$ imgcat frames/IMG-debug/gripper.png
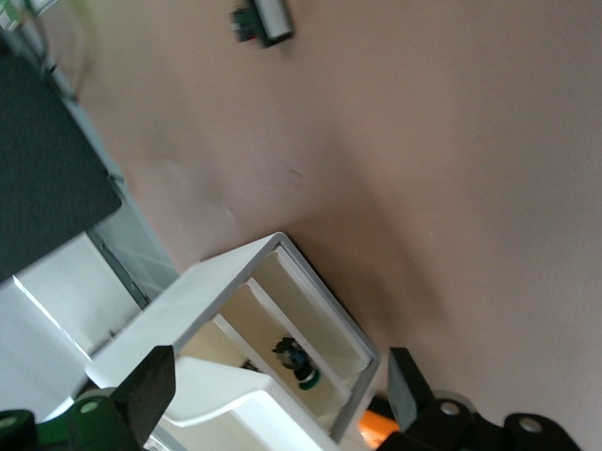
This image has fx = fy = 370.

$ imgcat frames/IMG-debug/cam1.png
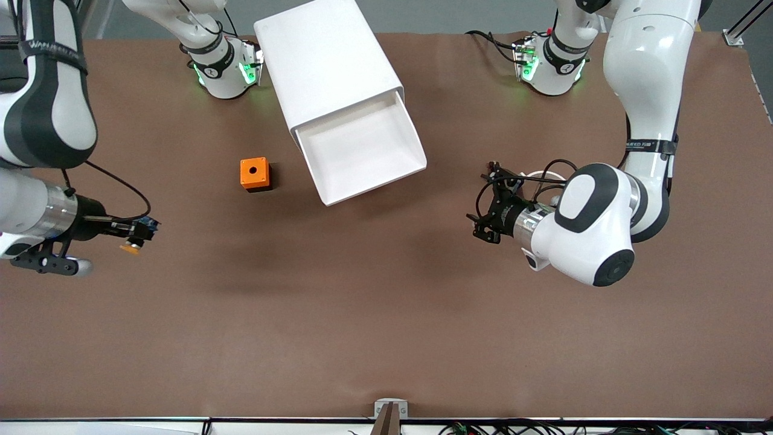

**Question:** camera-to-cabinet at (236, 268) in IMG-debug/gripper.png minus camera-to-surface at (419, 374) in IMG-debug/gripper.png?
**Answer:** about 37.5 cm

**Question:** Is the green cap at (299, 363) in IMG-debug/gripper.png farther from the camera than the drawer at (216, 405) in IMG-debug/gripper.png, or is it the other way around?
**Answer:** the green cap

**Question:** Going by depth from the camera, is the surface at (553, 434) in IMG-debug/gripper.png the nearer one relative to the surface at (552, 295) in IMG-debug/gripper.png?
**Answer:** yep

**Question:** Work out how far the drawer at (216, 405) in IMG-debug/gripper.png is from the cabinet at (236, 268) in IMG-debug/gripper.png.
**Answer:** about 23.8 cm

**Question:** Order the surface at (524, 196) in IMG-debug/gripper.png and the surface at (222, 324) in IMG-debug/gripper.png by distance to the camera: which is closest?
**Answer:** the surface at (524, 196) in IMG-debug/gripper.png

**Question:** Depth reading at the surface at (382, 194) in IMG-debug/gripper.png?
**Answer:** about 39.5 cm

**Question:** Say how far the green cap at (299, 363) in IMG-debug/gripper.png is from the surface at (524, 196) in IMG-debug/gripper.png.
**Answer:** about 37.3 cm

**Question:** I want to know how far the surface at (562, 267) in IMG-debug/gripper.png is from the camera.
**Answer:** about 32.4 cm

